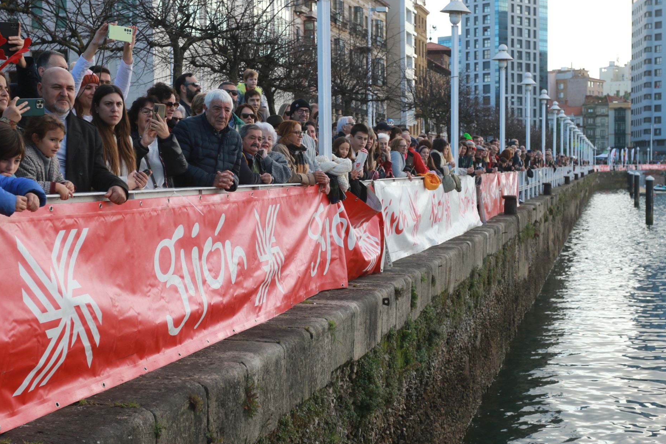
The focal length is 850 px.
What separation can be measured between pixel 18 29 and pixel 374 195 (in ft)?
10.9

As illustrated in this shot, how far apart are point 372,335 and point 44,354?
3.16 metres

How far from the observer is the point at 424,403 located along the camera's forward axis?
289 inches

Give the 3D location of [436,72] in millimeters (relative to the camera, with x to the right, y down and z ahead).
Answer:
(7669, -11076, 62884)

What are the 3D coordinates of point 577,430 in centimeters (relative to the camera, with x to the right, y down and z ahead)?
(264, 224, 913)

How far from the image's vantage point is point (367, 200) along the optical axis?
287 inches

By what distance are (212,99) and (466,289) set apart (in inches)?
205

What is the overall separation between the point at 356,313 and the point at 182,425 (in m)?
2.31

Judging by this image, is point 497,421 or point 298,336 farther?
point 497,421

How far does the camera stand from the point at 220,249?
14.7 feet

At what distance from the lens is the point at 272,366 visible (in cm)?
425

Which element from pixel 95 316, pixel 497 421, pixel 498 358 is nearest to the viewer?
pixel 95 316

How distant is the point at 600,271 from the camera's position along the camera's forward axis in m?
21.6

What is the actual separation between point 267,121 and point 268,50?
9.05 meters

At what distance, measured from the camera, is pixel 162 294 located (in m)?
3.93

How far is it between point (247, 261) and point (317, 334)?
588 mm

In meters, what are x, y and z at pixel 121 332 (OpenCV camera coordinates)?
(-0.90, 0.47, 3.62)

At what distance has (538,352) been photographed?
12783mm

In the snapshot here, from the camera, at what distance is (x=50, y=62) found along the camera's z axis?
5237 millimetres

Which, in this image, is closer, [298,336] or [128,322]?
[128,322]

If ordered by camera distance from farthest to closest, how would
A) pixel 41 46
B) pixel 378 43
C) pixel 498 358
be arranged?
pixel 378 43, pixel 41 46, pixel 498 358

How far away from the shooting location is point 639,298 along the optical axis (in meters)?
17.4

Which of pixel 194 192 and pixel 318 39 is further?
pixel 318 39
